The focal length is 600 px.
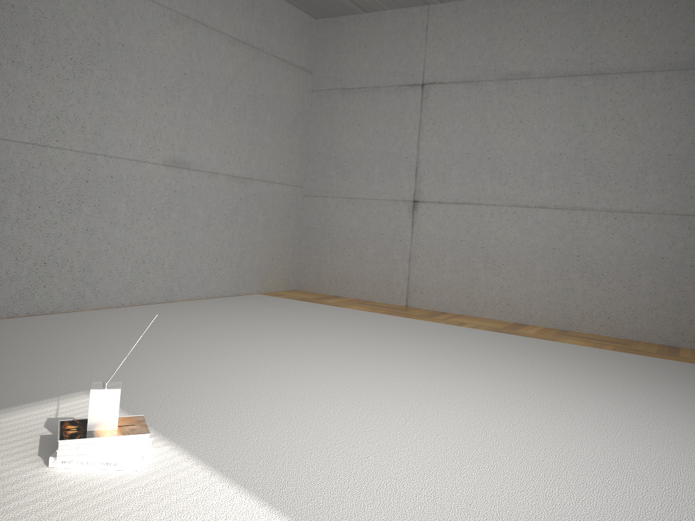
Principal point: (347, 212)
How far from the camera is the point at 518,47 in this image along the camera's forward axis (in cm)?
575

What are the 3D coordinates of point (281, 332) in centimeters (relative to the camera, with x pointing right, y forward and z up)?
(-47, 427, -85)

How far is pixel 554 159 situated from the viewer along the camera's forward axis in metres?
5.52

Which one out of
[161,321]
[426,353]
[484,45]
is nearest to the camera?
[426,353]

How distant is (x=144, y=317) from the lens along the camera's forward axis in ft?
14.5

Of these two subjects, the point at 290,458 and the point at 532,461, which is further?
the point at 532,461

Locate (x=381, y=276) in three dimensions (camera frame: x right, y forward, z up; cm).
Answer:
(36, 636, -68)

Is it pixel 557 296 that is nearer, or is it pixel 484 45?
pixel 557 296

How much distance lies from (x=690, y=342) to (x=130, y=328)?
435 cm

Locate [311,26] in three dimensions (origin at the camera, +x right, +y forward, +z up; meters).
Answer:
(-0.42, 6.87, 2.13)

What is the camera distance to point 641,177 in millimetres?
5148

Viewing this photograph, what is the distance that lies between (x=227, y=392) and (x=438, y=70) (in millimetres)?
4372

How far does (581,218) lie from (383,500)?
165 inches

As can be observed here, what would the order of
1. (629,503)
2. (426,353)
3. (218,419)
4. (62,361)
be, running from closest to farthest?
(629,503), (218,419), (62,361), (426,353)

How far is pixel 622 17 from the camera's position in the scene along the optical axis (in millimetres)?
5296

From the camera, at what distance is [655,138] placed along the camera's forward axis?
5.11 metres

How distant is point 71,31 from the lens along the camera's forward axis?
4316mm

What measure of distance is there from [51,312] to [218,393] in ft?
7.31

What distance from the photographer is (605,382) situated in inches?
137

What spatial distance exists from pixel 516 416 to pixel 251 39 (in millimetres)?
4569

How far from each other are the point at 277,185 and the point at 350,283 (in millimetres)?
1328

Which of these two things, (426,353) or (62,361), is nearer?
(62,361)

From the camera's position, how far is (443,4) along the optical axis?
20.2ft
